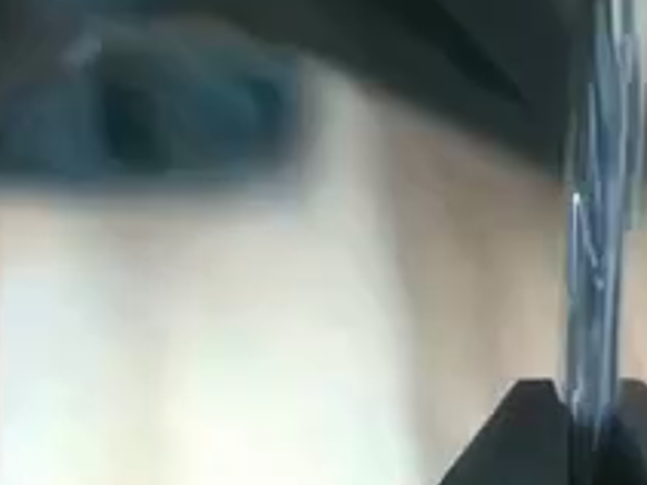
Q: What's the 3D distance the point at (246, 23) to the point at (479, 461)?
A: Around 0.073 m
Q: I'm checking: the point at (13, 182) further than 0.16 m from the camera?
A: Yep
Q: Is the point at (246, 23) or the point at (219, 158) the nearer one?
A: The point at (246, 23)
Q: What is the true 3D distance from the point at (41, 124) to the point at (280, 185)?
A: Around 0.062 m
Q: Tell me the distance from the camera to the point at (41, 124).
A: Around 0.214 m
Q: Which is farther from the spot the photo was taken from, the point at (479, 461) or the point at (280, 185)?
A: The point at (280, 185)
